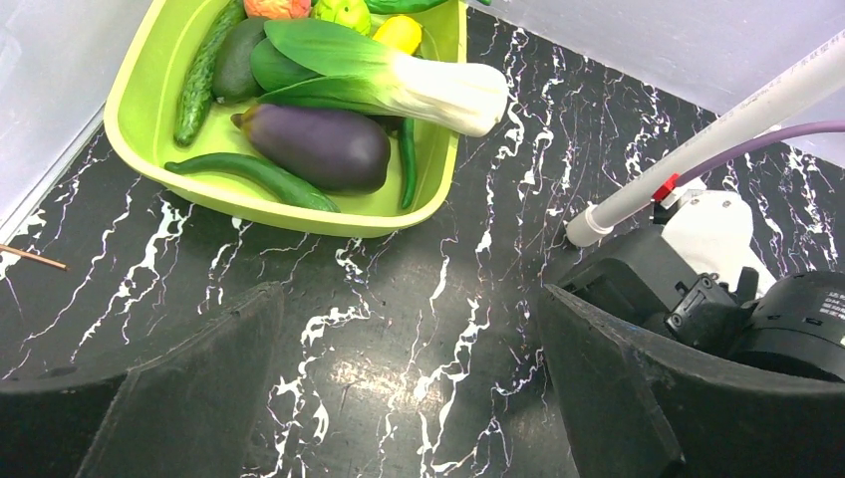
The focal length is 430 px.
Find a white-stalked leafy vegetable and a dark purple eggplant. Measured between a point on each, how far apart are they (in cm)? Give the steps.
White-stalked leafy vegetable: at (377, 80), depth ≈ 36.8 cm
Dark purple eggplant: at (324, 143), depth ≈ 37.0 cm
Difference across the image ≈ 7.1 cm
Depth difference = 37.0 - 36.8 = 0.2 cm
Total distance = √(difference across the image² + depth difference²) = √(7.1² + 0.2²) = 7.1 cm
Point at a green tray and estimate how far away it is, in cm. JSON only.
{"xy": [139, 117], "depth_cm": 34.7}
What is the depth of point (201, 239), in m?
0.38
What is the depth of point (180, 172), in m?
0.38
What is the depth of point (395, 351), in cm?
38.1
